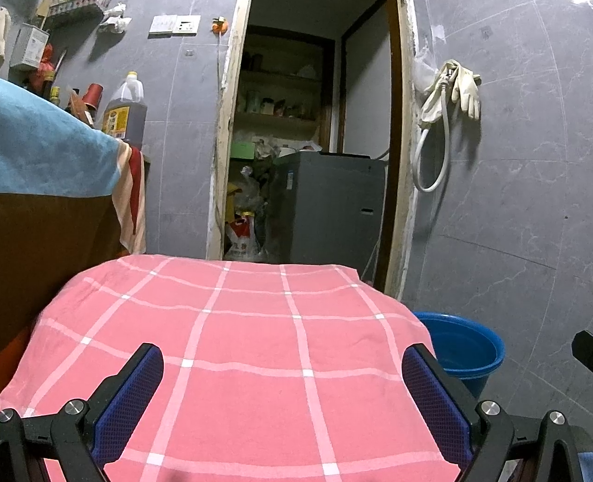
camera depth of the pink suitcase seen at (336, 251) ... Not in the image
line length the point at (190, 73) to the point at (304, 174) ... 696 mm
distance from camera to the point at (414, 442) ... 156 mm
